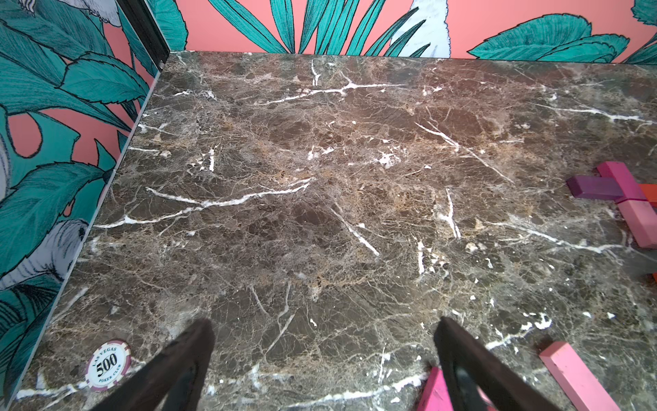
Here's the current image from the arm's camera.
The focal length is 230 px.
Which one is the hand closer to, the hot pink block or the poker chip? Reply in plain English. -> The hot pink block is nearer.
